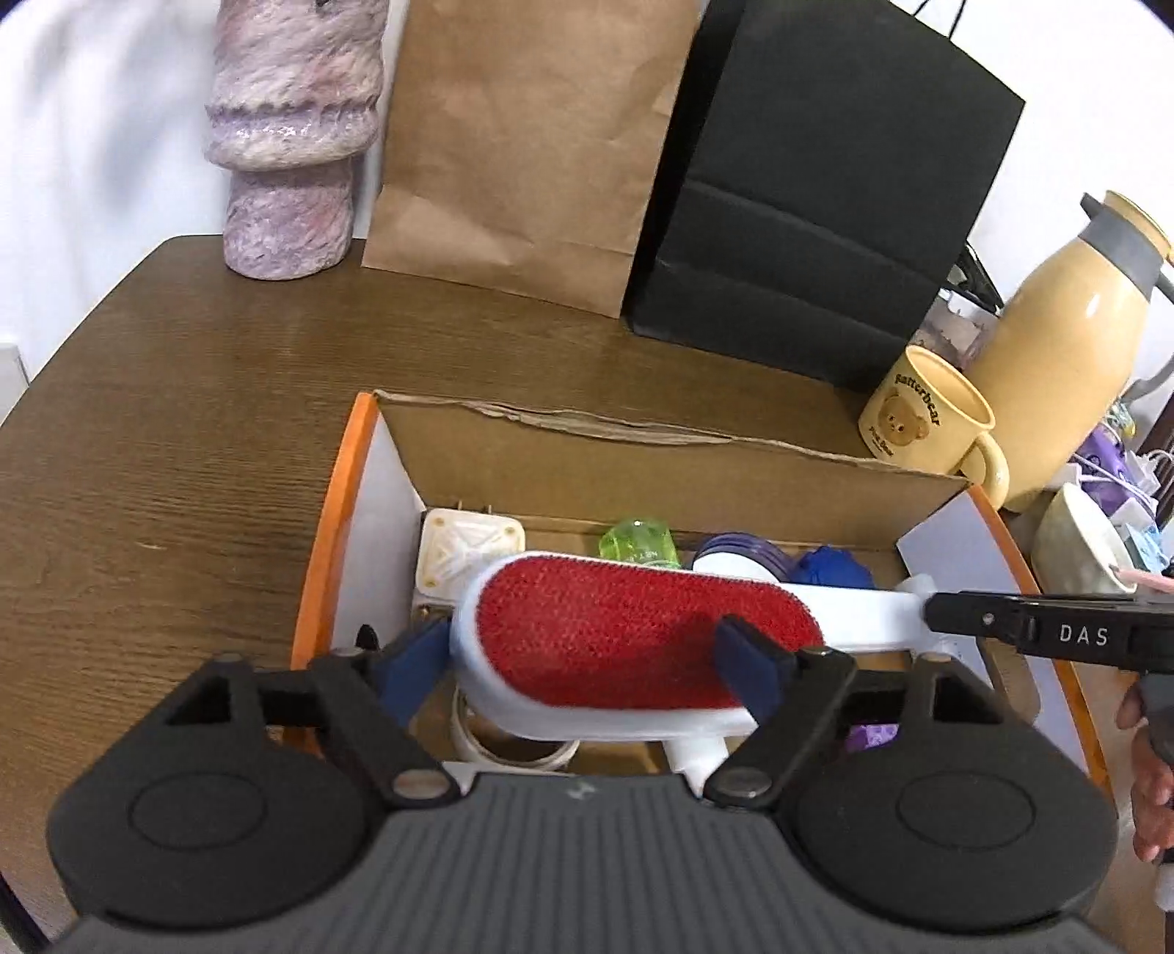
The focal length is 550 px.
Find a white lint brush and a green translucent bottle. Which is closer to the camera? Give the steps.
White lint brush: at (639, 646), depth ≈ 14.4 cm
Green translucent bottle: at (639, 544), depth ≈ 22.9 cm
Comparison: 14.4 < 22.9
Closer: white lint brush
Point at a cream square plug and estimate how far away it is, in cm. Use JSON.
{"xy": [470, 551], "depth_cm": 19.6}
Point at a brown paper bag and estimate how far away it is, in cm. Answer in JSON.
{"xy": [529, 147], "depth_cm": 33.2}
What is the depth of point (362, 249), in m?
0.398
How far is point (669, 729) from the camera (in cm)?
14.3
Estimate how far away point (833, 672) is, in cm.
8.8
